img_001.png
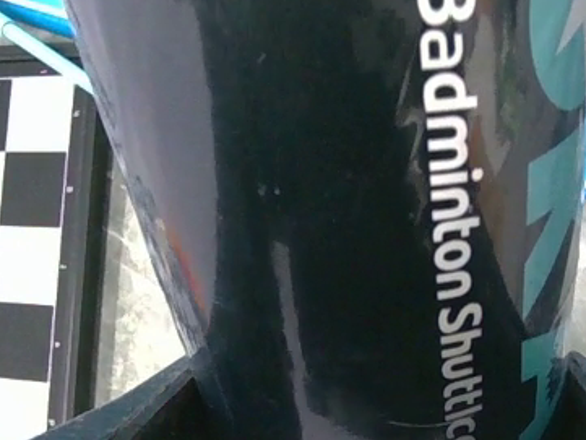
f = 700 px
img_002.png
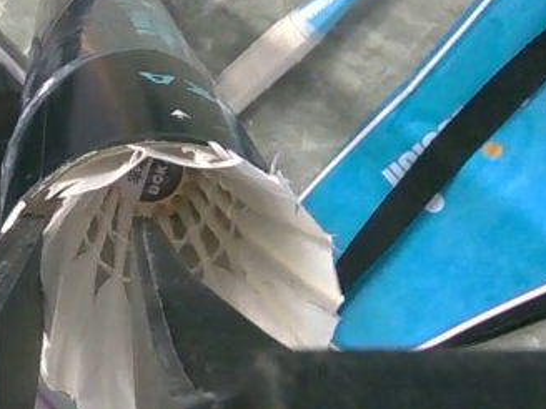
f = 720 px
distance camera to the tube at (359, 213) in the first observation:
8 cm.
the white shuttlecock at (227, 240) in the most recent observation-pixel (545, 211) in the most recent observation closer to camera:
The white shuttlecock at (227, 240) in the most recent observation.
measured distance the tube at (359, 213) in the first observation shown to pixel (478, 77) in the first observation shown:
2 cm.
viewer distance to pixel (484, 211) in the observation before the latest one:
8 cm.
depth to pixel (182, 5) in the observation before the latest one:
8 cm.
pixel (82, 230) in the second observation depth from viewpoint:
15 cm.
